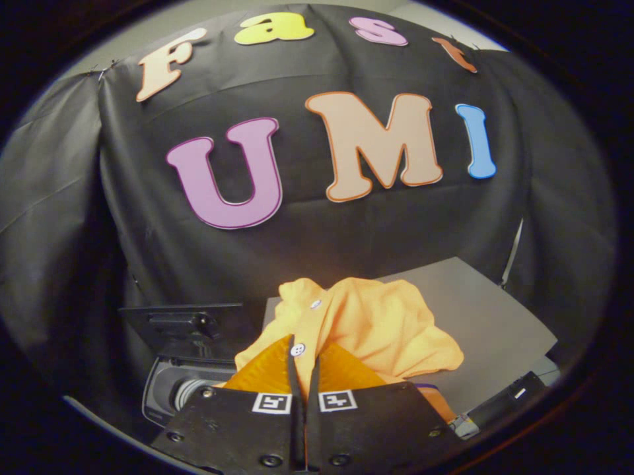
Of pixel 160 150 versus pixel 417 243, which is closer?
pixel 160 150

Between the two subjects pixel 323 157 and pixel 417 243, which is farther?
pixel 417 243

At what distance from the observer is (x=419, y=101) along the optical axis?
0.393m

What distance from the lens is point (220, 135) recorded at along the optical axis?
0.424 metres

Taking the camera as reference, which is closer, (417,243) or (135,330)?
(135,330)

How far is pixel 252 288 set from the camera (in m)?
0.605

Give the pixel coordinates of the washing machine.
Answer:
[176,389]

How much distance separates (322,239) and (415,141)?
37.9 centimetres

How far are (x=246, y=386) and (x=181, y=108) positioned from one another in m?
0.628

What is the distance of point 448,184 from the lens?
0.509 meters

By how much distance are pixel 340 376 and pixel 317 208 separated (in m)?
0.468

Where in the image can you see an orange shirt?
[380, 323]

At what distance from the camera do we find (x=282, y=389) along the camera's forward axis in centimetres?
6.8

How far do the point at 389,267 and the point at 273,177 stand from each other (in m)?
0.432

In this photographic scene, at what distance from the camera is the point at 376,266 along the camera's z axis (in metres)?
0.606

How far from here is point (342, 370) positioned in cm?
8.8

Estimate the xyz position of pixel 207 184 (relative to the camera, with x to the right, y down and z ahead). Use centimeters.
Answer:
(-27.4, -15.8, 48.4)

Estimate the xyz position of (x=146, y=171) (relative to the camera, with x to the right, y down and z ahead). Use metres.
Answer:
(-0.469, -0.221, 0.435)

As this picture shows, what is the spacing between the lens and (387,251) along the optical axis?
0.588 m
